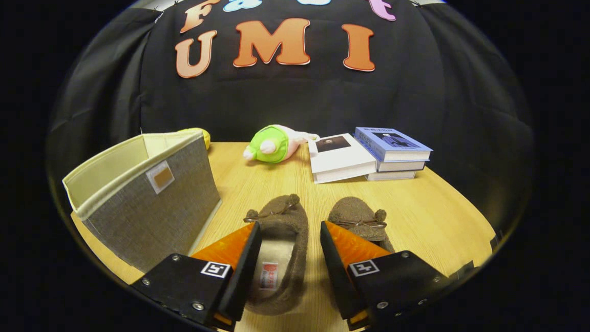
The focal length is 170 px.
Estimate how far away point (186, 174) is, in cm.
20.9
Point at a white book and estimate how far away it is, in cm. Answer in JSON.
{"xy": [341, 161], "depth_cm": 40.3}
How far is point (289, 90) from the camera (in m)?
0.687
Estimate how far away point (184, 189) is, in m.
0.201
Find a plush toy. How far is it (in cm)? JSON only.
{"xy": [276, 141], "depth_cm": 43.8}
